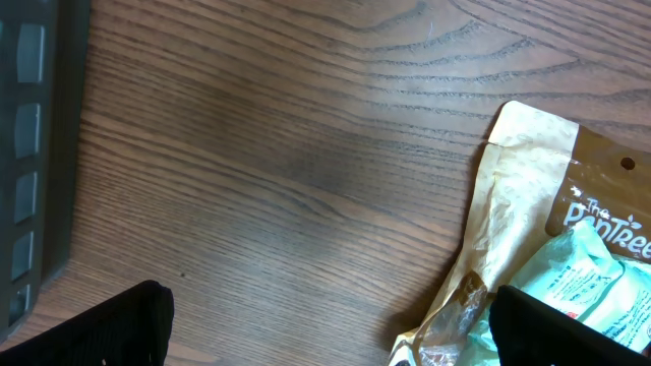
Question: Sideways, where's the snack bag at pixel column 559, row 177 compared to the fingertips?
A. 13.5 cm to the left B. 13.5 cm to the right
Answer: B.

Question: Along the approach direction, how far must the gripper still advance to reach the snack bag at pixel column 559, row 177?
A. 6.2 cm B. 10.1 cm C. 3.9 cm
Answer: B.

